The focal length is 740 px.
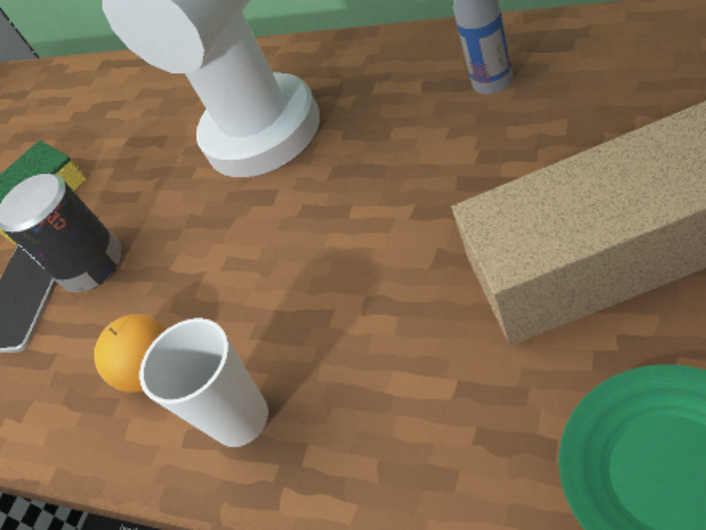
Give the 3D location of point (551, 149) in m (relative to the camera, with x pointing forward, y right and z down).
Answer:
(0.688, 0.185, -0.108)

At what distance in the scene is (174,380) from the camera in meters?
0.58

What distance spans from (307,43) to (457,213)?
438 millimetres

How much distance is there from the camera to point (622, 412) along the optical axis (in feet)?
1.67

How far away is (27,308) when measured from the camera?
772 millimetres

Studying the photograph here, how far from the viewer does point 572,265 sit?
1.711ft

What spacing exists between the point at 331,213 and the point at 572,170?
250mm

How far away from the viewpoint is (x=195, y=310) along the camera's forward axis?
70.7 cm

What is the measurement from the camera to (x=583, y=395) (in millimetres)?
536

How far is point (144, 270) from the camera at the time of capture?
76.4 centimetres

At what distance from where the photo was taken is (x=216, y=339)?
57.1 cm

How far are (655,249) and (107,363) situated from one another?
1.458 ft

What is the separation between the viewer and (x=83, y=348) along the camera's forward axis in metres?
0.72

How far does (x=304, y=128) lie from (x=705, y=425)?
480mm

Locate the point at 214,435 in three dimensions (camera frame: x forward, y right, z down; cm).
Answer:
(57.8, -10.7, 13.2)

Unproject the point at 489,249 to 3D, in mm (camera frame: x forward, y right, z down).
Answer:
(548, 101, -11)
